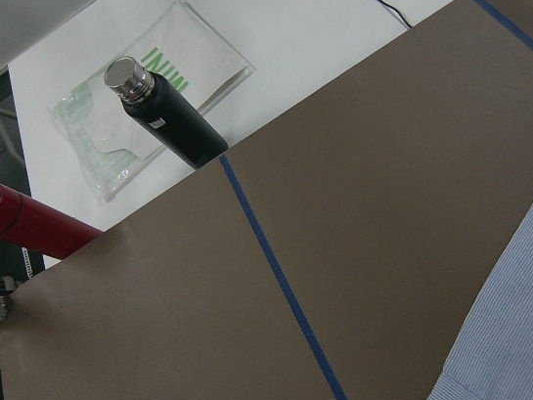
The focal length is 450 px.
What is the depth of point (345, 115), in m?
0.589
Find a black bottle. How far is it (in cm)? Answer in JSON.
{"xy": [167, 117], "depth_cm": 61.4}
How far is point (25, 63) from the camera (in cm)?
105.6
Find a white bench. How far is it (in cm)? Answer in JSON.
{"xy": [293, 24], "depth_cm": 83.1}
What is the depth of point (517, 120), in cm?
51.3
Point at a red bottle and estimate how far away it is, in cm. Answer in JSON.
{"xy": [34, 227], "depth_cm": 59.2}
